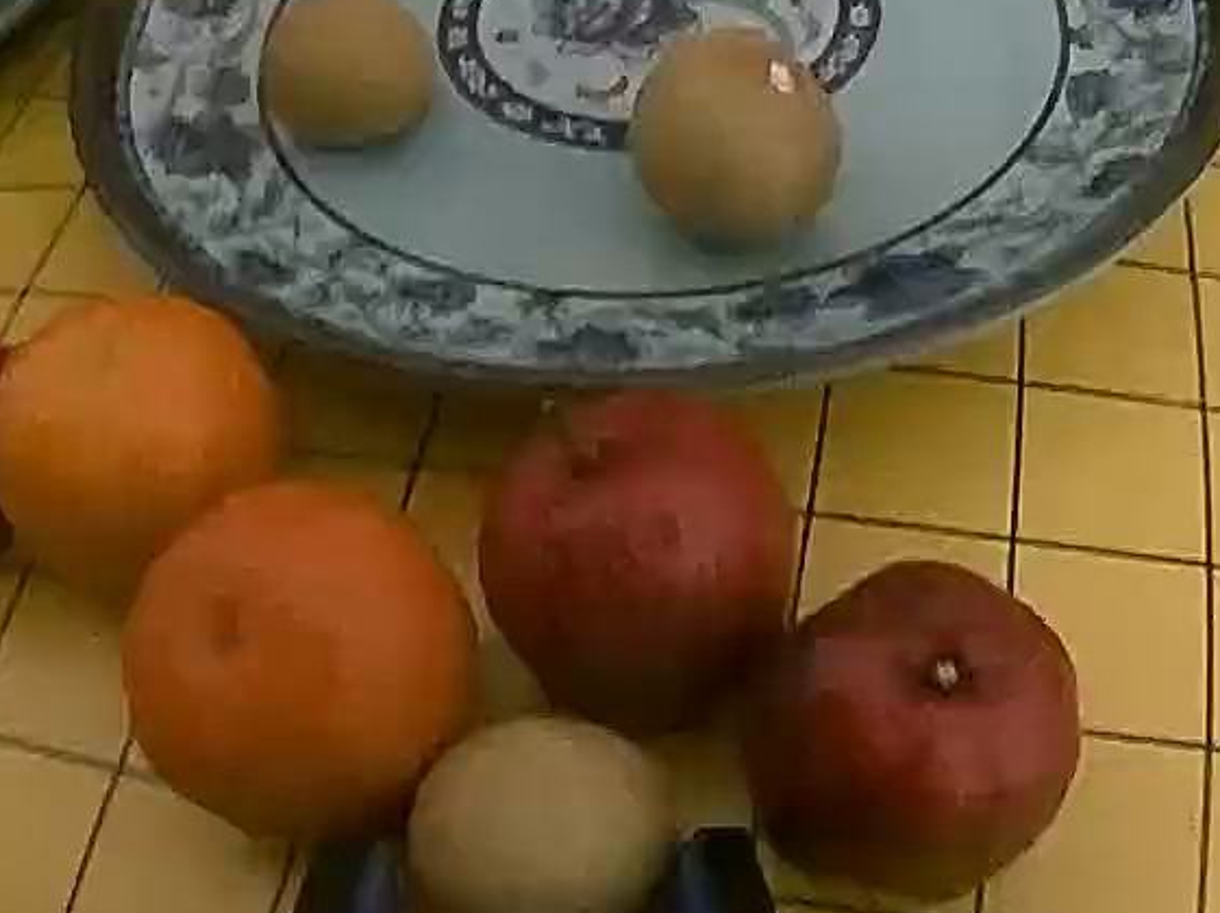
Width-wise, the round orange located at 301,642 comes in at 3.2 cm.
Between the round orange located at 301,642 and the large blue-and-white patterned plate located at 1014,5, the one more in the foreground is the round orange.
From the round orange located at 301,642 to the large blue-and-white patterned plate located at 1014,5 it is 14.4 cm.
